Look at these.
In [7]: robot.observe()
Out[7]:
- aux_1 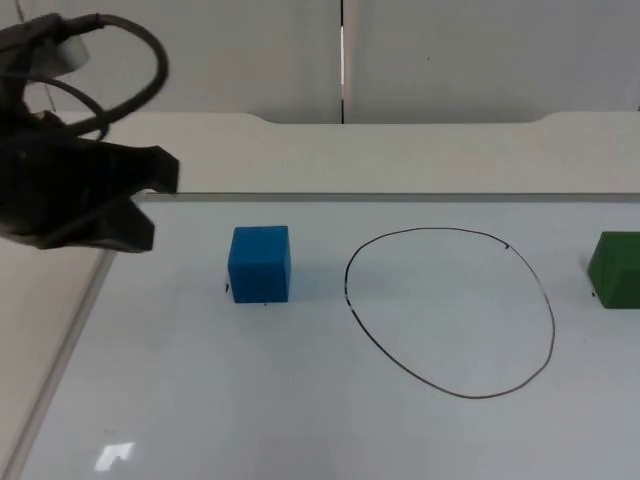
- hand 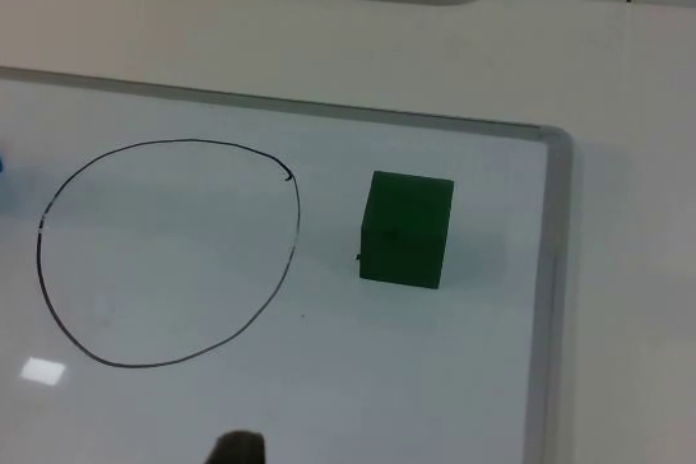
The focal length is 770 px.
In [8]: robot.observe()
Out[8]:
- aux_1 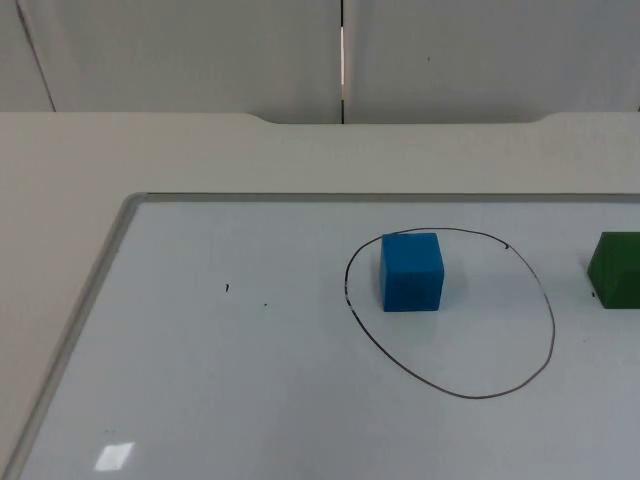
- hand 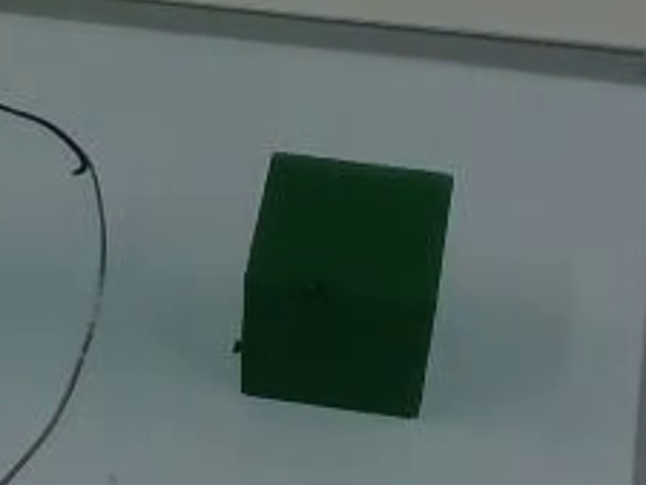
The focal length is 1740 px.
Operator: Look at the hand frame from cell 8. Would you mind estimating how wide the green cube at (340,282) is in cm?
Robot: ~4.9 centimeters
